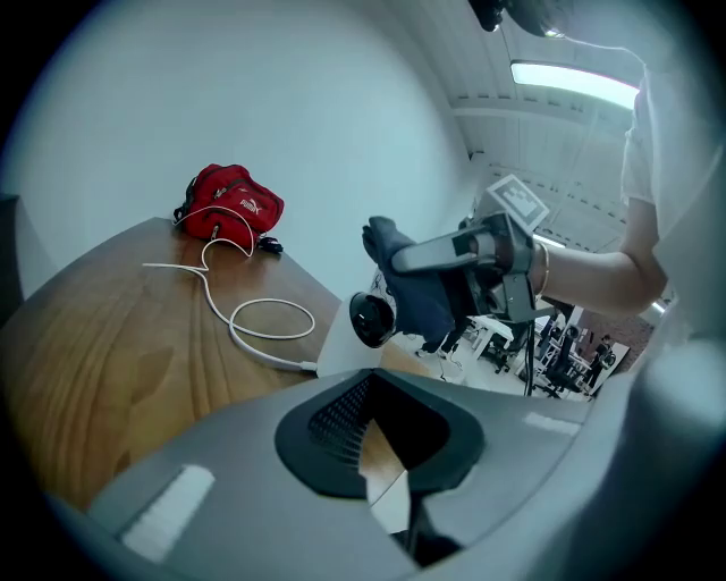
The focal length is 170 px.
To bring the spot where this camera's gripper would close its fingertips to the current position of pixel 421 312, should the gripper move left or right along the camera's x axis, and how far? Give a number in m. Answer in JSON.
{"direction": "right", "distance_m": 0.046}

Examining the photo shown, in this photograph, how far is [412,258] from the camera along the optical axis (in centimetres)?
16.1

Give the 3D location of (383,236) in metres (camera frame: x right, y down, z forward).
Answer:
(0.018, -0.055, 0.177)

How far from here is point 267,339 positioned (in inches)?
8.30

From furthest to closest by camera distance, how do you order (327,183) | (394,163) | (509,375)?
(509,375) → (394,163) → (327,183)

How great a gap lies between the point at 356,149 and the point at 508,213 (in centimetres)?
117.8

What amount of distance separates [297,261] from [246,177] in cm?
57.0

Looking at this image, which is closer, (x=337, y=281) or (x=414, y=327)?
(x=414, y=327)

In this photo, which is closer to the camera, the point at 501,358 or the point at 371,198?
the point at 371,198

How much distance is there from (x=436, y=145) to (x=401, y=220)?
94.8cm

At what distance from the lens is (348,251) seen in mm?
1293

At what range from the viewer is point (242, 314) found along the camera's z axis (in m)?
0.230

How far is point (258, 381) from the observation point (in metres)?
0.148

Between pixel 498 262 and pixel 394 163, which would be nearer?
pixel 498 262

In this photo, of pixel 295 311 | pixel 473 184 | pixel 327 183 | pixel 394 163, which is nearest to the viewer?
pixel 295 311

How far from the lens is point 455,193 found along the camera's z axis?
206.6 cm

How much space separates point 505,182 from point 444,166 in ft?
6.958

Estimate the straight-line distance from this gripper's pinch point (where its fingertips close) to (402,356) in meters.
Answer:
0.220

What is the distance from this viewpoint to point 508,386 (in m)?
2.039

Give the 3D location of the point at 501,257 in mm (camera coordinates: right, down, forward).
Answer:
(136, -32, 146)

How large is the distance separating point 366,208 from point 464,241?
1213 millimetres

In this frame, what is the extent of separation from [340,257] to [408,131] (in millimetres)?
1229

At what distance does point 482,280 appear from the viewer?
0.182 metres

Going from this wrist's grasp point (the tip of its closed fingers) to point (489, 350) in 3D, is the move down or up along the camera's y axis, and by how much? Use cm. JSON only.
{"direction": "down", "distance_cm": 107.7}

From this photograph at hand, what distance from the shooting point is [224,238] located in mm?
462

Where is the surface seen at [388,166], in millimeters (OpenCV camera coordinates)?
(164, -955, 1167)

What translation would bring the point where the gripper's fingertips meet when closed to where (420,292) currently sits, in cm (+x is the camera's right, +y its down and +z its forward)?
(4.5, -5.0, 5.8)
